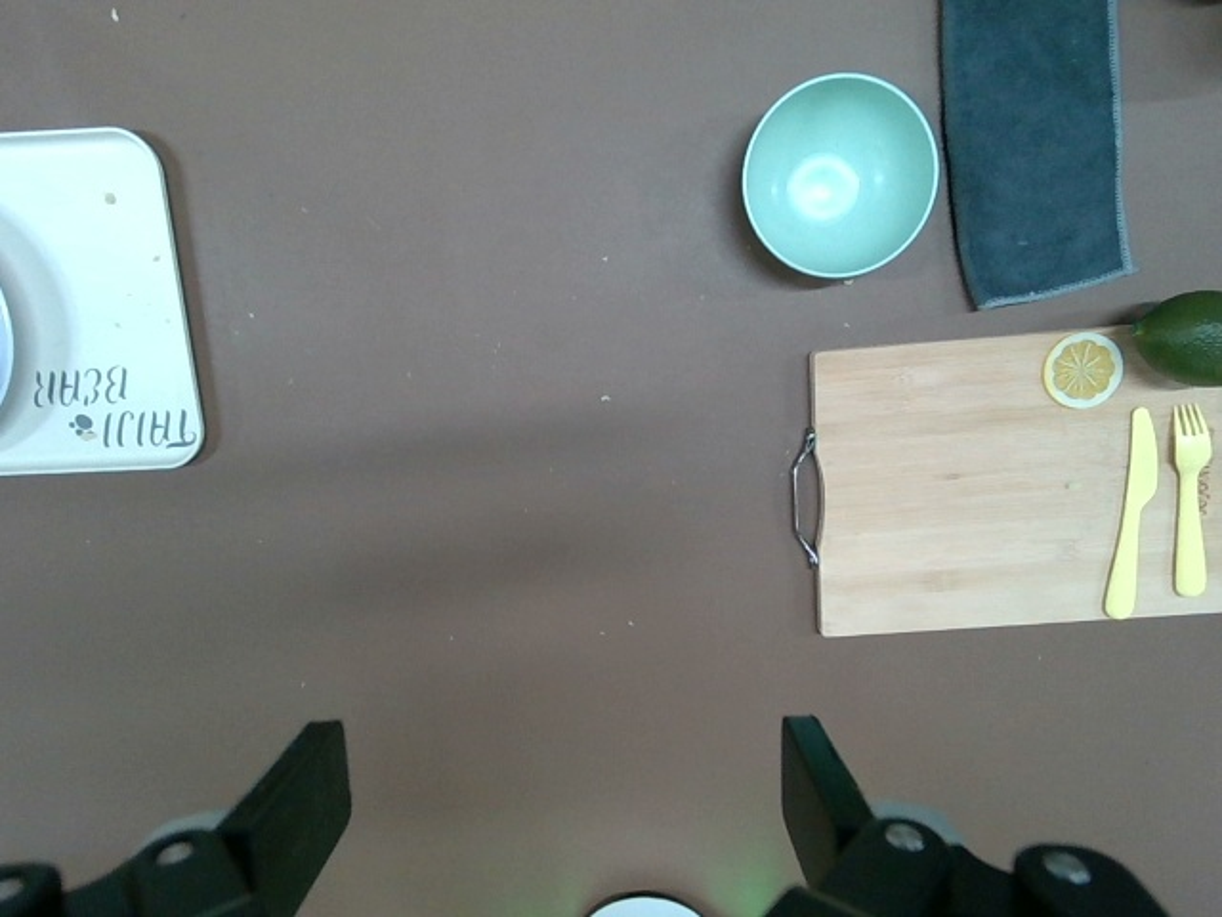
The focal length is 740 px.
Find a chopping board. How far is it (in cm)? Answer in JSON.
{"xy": [974, 491], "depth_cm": 58.6}
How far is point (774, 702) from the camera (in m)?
0.64
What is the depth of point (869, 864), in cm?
9.8
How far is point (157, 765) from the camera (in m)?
0.68
